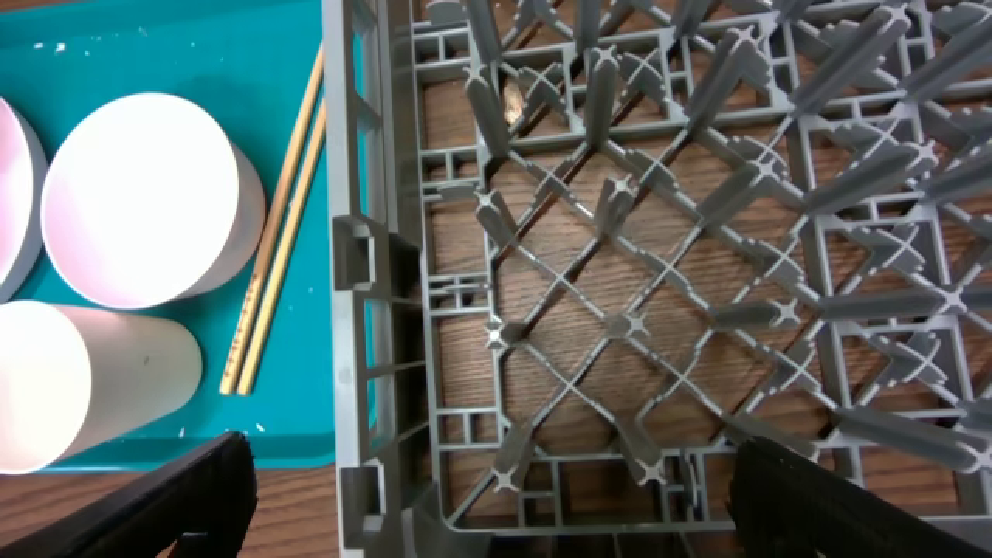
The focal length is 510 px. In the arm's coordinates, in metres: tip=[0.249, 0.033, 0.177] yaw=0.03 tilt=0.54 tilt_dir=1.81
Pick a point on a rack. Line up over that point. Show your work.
Rack: pixel (651, 233)
Where the gripper would land: (534, 373)
Gap right in the picture ≈ 0.064 m
Gap up in the picture ≈ 0.076 m
Picture right, in the arm's axes = (cos(yaw), sin(yaw)) = (cos(0.03), sin(0.03)) = (1.000, 0.030)
Picture up, in the arm's axes = (-sin(yaw), cos(yaw)) = (-0.030, 1.000)
Move = gap right · picture right + gap up · picture up = 0.064 · (1.000, 0.030) + 0.076 · (-0.030, 1.000) = (0.062, 0.078) m
Goal = tip + move = (0.249, 0.033) + (0.062, 0.078) = (0.311, 0.111) m
Distance to move = √(0.062² + 0.078²) = 0.100 m
Lined up before moving (within 0.02 m)? 0.100 ≥ 0.02, so no
